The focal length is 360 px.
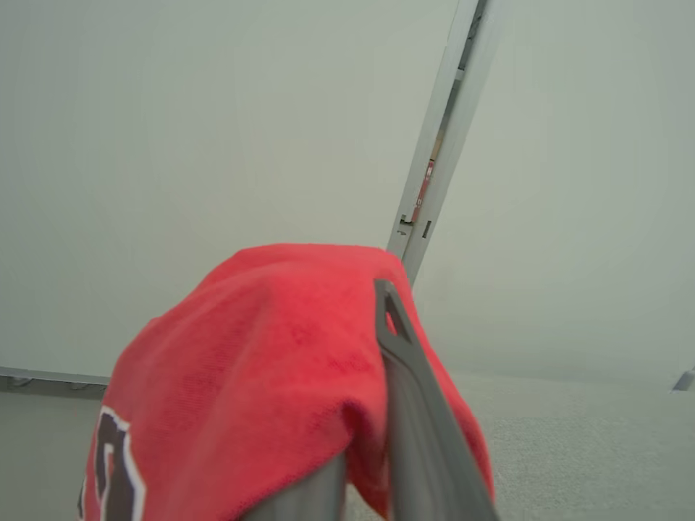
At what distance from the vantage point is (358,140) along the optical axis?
59.3 centimetres

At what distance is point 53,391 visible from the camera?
2.334ft

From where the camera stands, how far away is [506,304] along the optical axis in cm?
76.9

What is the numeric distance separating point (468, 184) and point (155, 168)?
53.5cm

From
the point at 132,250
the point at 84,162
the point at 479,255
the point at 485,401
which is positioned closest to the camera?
the point at 485,401

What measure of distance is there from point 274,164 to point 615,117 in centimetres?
63.5

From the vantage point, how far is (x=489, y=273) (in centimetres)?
73.1

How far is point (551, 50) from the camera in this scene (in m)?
0.576

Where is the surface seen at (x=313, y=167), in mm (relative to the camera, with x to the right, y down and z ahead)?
(-57, -157, 597)

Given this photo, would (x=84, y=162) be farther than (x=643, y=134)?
No

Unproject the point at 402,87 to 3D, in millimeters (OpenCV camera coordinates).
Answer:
(90, -282, 571)

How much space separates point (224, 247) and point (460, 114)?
47.0 centimetres

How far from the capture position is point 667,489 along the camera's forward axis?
345 millimetres

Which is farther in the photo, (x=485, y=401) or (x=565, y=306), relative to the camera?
(x=565, y=306)

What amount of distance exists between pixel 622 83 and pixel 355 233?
21.98 inches

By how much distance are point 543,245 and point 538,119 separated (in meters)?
0.254

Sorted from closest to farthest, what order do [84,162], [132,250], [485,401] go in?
1. [485,401]
2. [84,162]
3. [132,250]

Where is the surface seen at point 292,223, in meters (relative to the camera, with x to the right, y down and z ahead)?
(-0.097, -0.064, 0.627)

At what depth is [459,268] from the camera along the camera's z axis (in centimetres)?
71.7

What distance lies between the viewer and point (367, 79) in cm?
55.6

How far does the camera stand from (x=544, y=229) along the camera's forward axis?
71.0 centimetres

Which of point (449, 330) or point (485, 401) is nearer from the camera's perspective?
point (485, 401)

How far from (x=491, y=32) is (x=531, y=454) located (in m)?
0.602
